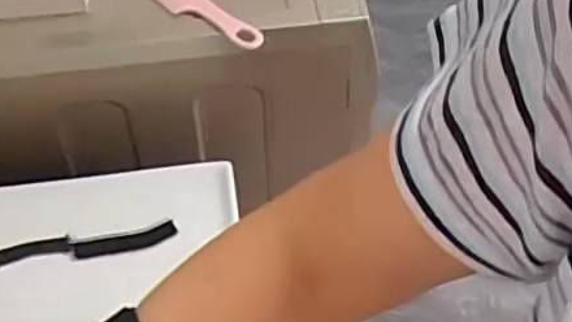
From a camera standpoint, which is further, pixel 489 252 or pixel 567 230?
pixel 489 252

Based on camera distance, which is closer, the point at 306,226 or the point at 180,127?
the point at 306,226

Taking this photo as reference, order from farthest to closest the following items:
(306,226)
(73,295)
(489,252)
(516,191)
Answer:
(73,295) → (306,226) → (489,252) → (516,191)

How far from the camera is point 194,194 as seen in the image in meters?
0.756

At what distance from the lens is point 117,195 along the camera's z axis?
0.752m

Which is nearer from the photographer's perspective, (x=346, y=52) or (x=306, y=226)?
(x=306, y=226)

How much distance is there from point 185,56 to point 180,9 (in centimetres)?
5.0

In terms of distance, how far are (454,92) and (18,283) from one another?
0.547 metres

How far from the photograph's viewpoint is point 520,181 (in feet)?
0.889

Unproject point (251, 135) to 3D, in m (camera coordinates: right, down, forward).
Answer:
(-0.041, -0.031, 0.853)

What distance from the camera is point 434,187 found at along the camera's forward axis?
0.304 m

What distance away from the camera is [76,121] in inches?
31.95

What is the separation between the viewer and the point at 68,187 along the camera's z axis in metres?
0.763

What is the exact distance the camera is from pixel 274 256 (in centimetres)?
38.6

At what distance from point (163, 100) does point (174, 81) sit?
0.113 ft

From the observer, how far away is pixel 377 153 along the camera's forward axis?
0.353 metres

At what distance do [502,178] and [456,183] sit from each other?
24 mm

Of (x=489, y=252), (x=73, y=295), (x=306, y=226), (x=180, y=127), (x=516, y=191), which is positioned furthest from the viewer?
(x=180, y=127)

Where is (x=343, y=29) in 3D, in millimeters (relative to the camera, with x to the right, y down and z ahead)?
(60, -138, 753)

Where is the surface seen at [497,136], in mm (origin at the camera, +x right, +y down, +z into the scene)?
(77, -9, 269)

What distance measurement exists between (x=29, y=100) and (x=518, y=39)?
0.633 meters

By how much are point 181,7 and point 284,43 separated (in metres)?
0.113

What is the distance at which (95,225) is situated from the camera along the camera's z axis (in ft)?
2.401
